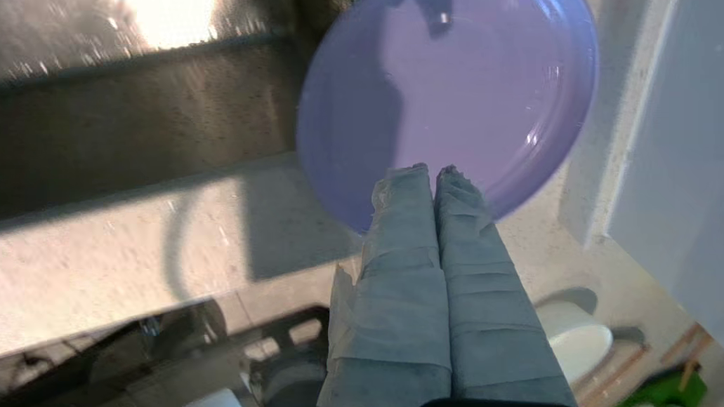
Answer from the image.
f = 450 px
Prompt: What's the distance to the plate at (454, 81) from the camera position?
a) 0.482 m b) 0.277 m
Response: b) 0.277 m

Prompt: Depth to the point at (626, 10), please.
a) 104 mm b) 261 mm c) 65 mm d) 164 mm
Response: b) 261 mm

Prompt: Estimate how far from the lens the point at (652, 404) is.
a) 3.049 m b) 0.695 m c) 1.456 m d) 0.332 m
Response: b) 0.695 m

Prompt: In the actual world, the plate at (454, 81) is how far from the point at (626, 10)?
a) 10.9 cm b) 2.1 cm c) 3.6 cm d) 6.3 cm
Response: a) 10.9 cm

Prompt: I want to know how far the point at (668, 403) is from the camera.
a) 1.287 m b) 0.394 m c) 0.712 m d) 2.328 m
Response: c) 0.712 m

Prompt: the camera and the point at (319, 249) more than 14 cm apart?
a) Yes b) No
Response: a) Yes

